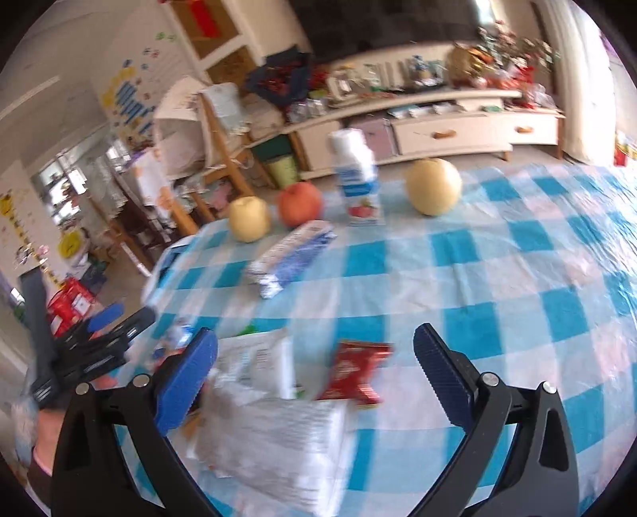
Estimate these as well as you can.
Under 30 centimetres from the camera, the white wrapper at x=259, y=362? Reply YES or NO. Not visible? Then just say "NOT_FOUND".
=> YES
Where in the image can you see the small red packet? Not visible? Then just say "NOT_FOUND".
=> x=354, y=374
